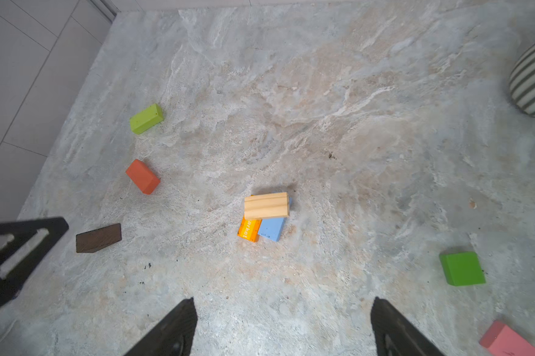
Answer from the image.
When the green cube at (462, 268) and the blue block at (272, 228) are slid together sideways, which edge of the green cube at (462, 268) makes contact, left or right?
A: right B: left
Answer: B
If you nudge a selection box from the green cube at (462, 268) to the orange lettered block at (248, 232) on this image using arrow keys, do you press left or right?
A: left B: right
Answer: A
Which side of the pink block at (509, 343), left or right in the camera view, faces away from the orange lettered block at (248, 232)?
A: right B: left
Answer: A
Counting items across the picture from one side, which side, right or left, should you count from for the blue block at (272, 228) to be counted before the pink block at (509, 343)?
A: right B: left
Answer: B
